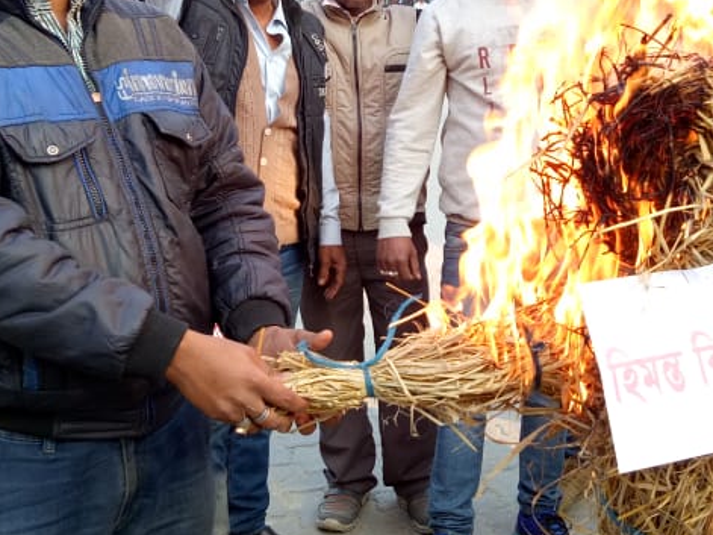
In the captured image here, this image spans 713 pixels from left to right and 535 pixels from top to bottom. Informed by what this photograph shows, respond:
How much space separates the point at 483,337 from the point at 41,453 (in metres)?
0.89

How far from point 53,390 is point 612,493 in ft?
3.63

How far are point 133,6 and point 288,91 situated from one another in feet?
5.70

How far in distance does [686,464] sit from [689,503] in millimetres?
75

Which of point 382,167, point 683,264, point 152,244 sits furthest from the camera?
point 382,167

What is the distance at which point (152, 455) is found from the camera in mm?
2246

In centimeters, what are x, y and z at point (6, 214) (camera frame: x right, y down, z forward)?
(-62, -10, 188)

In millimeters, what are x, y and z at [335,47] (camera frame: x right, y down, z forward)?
(-90, -945, 4222)

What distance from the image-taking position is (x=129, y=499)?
2.23 meters

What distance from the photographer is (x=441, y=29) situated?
3.84 m

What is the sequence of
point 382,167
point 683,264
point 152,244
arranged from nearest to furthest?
point 683,264
point 152,244
point 382,167

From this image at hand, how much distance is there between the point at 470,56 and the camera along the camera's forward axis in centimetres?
381

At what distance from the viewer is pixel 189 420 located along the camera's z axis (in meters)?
2.38

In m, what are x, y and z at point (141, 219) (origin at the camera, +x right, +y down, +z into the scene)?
(-0.44, -0.11, 2.11)

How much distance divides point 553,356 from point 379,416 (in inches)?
124

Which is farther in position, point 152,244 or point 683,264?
point 152,244

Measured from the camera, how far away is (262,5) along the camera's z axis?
4.02 meters

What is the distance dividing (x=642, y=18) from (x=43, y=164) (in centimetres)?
127

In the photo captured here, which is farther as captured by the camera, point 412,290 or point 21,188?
point 412,290

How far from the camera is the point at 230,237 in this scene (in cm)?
240

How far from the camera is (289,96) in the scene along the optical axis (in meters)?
4.02

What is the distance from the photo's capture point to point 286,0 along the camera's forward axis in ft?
13.4

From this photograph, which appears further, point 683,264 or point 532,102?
point 532,102
